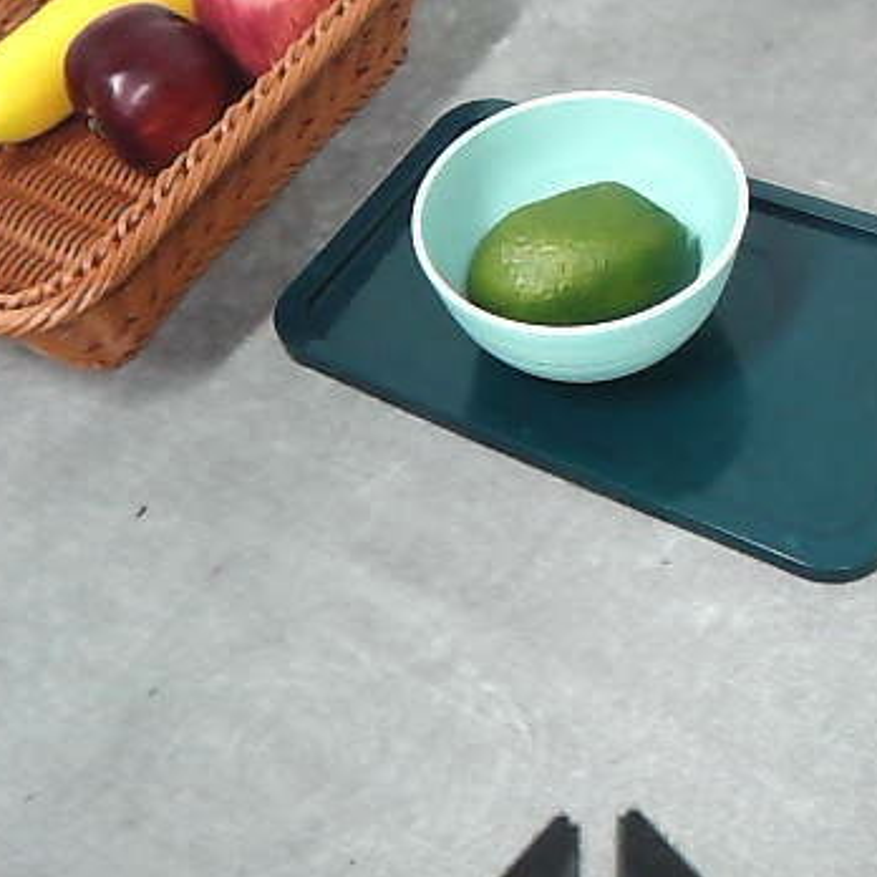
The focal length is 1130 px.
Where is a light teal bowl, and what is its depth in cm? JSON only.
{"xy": [575, 139], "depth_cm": 43.5}
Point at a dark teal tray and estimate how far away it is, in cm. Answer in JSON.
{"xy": [792, 432], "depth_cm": 41.7}
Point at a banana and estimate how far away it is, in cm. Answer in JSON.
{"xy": [13, 89], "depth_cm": 49.5}
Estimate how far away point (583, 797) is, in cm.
35.8
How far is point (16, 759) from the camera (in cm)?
38.2
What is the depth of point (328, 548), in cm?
41.5
